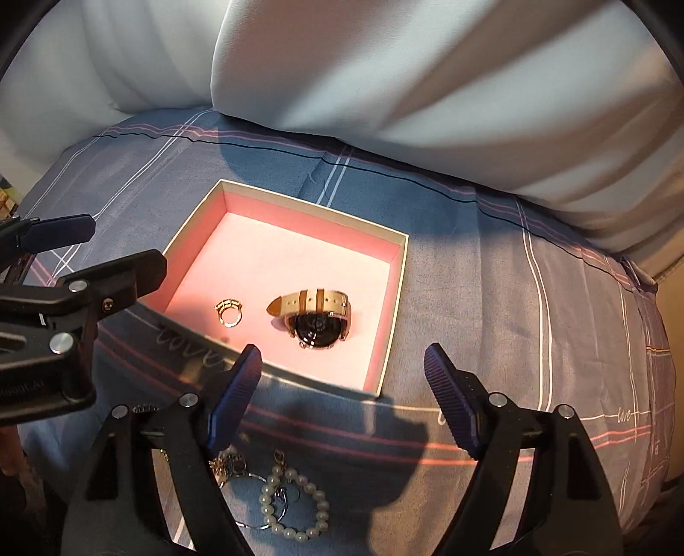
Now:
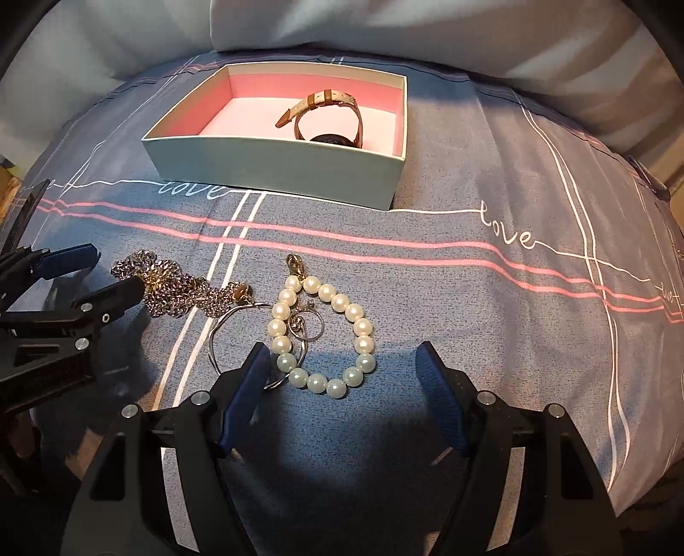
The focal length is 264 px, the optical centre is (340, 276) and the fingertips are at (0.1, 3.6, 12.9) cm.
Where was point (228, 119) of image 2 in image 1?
[223, 245]
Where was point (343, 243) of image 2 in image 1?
[321, 435]
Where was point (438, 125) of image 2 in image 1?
[430, 285]
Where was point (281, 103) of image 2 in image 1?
[277, 232]
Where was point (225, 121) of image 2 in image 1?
[220, 245]
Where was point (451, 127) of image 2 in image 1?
[442, 286]
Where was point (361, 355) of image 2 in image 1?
[321, 520]
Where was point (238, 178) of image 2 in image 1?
[232, 351]
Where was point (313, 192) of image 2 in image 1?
[298, 383]
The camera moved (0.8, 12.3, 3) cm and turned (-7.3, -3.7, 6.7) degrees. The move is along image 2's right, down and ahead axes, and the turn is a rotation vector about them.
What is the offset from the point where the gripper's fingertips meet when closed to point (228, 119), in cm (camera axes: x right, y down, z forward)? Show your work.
Same point in image 1: (223, 245)
Lens distortion: too large to triangulate
Estimated depth: about 22.7 cm
Right of the camera: about -12.0 cm
Down from the camera: about -16.8 cm
From the fingertips = (right, down, depth) - fingertips = (-12.0, -16.8, 22.7) - (0.1, 3.6, 12.9) = (-12.1, -20.4, 9.8) cm
Is that point where the fingertips would close? no
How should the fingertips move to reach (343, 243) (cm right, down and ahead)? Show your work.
Same point in image 1: (321, 435)
Lens distortion: too large to triangulate
Estimated depth: about 16.6 cm
Right of the camera = (x - centre x) * depth / focal length = (343 - 340) * 16.6 / 264 = 0.2 cm
Down from the camera = (y - centre y) * depth / focal length = (243 - 276) * 16.6 / 264 = -2.1 cm
From the fingertips = (right, down, depth) - fingertips = (0.2, -2.1, 16.6) - (0.1, 3.6, 12.9) = (0.1, -5.7, 3.7) cm
Is that point where the fingertips would close? no
